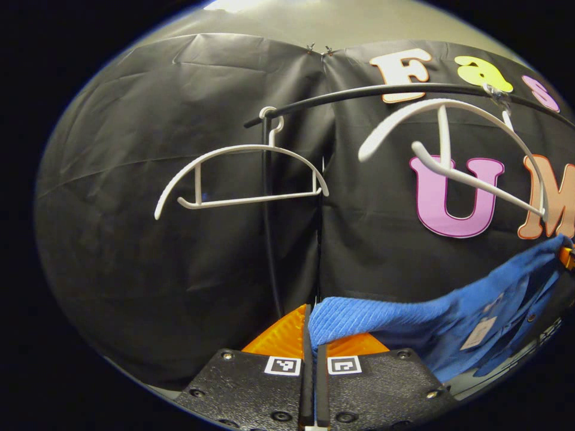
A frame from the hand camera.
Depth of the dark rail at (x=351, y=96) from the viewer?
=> 20.8 centimeters.
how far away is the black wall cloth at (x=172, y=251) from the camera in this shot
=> 38.4 centimeters.
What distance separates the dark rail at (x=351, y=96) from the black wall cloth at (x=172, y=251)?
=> 48.8 centimeters.
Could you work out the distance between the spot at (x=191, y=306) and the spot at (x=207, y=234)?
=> 22.9 centimeters.
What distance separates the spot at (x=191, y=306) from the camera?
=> 41.5 centimeters.
